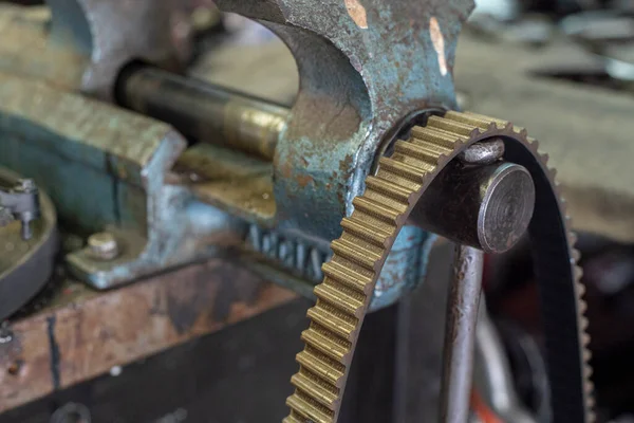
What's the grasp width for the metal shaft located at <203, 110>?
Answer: Roughly 1.3 inches.
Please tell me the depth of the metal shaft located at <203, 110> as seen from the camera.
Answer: Roughly 26.2 inches.
